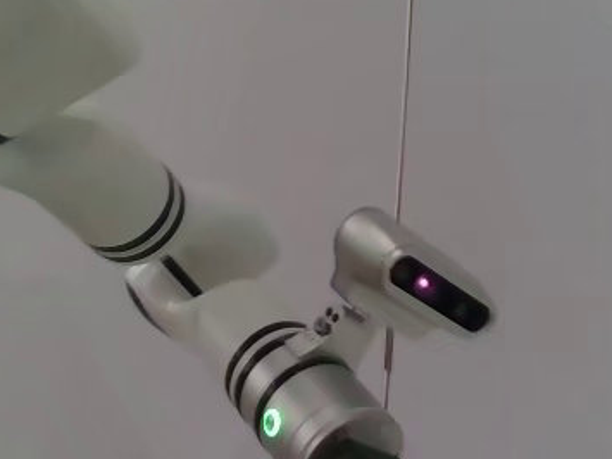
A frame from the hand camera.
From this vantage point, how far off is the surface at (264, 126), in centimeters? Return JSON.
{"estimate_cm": 73.8}

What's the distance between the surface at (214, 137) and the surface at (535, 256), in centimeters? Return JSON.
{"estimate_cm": 24.5}

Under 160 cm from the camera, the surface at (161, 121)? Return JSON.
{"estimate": true}

